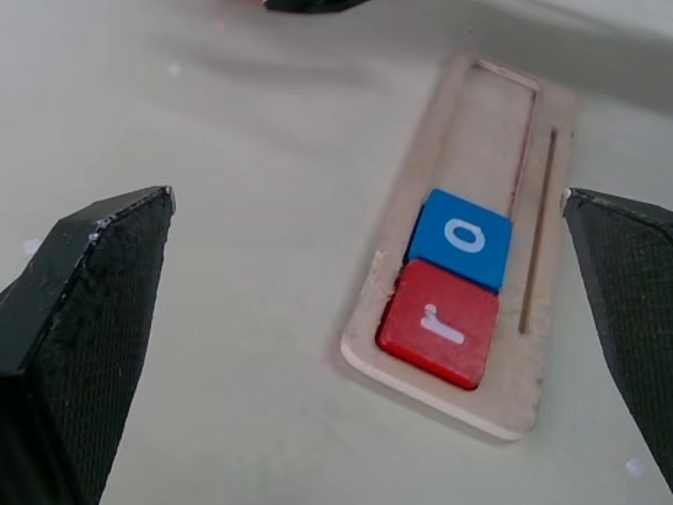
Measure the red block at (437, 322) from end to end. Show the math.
Actual size ≈ 3.1 cm
Edges: (393, 301), (489, 346)
Size in the image = √((489 - 393)² + (346 - 301)²) = 106 px
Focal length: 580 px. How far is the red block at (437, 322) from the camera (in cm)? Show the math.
Distance from the camera = focal length · actual size / size in the image = 580 · 3.1 / 106 = 17.0 cm
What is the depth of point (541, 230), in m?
0.203
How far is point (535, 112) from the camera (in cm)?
24.8
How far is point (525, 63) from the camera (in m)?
0.278
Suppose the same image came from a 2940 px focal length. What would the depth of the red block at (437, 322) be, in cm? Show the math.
Distance from the camera = focal length · actual size / size in the image = 2940 · 3.1 / 106 = 86.0 cm
